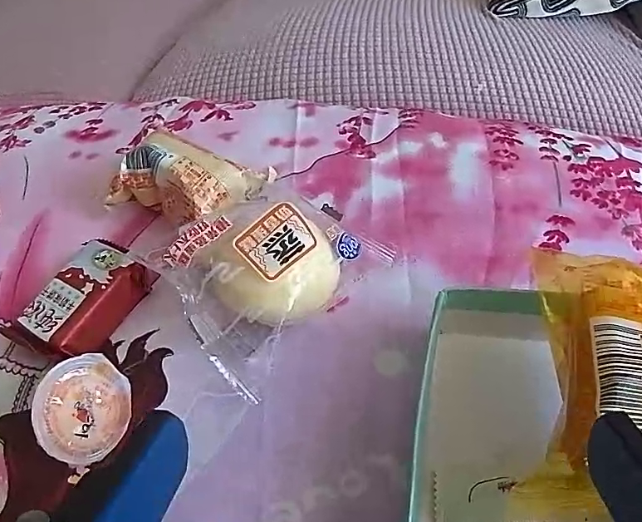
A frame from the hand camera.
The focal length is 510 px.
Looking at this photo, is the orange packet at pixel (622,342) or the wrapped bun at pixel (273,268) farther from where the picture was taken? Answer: the wrapped bun
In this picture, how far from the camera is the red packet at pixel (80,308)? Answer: 227mm
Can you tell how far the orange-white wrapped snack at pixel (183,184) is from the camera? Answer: 256mm
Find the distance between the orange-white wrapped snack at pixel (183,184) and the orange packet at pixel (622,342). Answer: 213mm
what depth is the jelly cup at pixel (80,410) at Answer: 194mm
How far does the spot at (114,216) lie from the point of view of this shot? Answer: 298mm
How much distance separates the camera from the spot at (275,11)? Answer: 497mm
